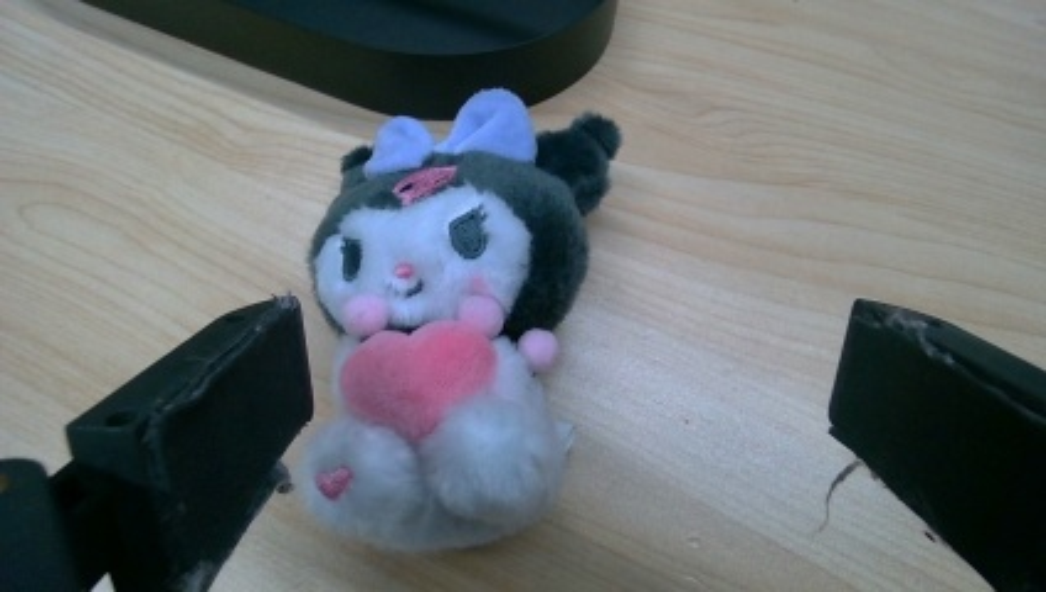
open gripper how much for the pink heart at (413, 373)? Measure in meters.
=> 0.028 m
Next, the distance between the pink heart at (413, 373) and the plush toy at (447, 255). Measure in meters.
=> 0.029 m
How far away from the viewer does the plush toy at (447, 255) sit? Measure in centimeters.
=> 12.1 cm
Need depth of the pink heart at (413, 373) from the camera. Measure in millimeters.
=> 105 mm
